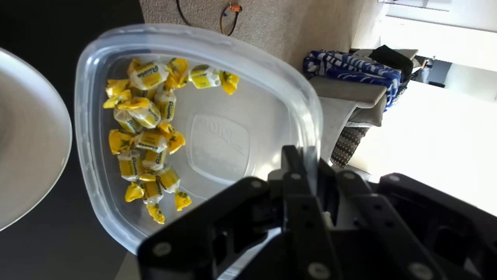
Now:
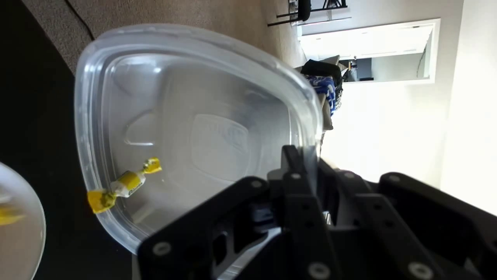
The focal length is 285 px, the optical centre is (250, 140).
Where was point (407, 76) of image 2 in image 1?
[484, 96]
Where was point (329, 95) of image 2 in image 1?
[390, 90]
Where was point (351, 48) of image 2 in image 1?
[436, 47]
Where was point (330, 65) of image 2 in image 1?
[403, 58]
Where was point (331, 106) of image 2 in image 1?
[387, 102]
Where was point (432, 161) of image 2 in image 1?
[472, 193]
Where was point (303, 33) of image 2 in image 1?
[387, 13]
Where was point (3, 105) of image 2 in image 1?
[61, 11]
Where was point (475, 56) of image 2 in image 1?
out of view
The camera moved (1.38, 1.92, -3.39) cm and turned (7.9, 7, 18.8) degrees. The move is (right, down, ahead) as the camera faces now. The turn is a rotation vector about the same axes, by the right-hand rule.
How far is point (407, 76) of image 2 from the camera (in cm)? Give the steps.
Same point in image 1: (484, 96)
Lens distortion: small
Corrected for the turn = (484, 96) rotated by (-7.9, -7, -18.8) degrees = (409, 77)
Shift in x = 409 - 407 = 2 px, too small to triangulate
Depth by eye ≈ 448.0 cm
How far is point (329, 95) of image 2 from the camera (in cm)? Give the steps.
Same point in image 1: (390, 90)
Lens distortion: small
Corrected for the turn = (390, 90) rotated by (-7.9, -7, -18.8) degrees = (332, 97)
Shift in x = 332 - 329 = 3 px, too small to triangulate
Depth by eye ≈ 266.2 cm
